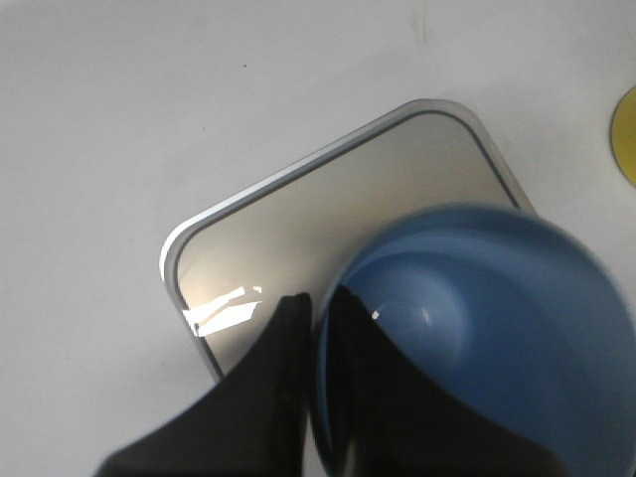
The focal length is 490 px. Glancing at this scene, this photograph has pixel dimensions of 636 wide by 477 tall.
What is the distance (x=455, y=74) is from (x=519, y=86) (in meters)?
0.032

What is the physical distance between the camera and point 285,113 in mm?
228

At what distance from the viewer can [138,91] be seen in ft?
0.746

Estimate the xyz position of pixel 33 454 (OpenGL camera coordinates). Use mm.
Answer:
(-120, -101, -207)

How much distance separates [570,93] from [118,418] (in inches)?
10.08

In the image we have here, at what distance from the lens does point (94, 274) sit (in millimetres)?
217

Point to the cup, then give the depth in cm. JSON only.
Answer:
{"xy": [496, 329], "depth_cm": 17.2}

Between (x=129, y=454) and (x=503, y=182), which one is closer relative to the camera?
(x=129, y=454)

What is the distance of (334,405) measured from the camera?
0.320ft

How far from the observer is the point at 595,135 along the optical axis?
0.237 meters

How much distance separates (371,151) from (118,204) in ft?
0.382

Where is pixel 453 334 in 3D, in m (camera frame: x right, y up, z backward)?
(0.051, -0.044, -0.184)

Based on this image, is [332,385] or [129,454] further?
[332,385]

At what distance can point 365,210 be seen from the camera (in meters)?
0.188

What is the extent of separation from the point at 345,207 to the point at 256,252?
0.038 meters

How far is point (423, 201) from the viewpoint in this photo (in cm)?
18.9

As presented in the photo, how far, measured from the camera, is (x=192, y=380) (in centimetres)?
21.4

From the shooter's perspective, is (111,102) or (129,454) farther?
(111,102)

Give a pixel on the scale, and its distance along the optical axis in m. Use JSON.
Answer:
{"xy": [329, 199], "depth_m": 0.189}
